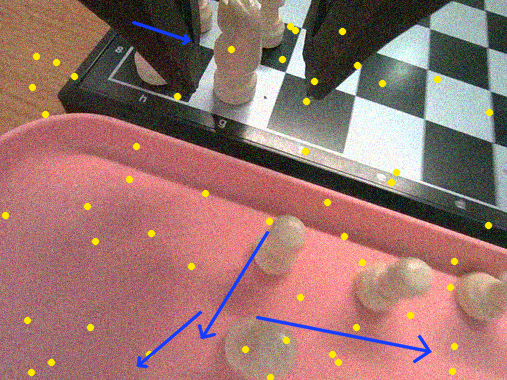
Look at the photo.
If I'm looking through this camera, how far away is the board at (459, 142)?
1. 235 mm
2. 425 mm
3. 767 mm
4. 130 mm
4.

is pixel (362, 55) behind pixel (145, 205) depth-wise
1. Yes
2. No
2.

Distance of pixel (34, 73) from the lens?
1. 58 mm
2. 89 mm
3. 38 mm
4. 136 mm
4.

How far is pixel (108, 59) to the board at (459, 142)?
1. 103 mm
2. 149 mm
2.

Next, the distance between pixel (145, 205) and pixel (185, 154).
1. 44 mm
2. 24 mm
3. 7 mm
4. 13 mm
2.

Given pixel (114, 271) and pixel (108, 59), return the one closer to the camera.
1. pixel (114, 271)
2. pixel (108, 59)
1.

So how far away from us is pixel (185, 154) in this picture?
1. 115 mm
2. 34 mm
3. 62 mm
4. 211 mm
1.

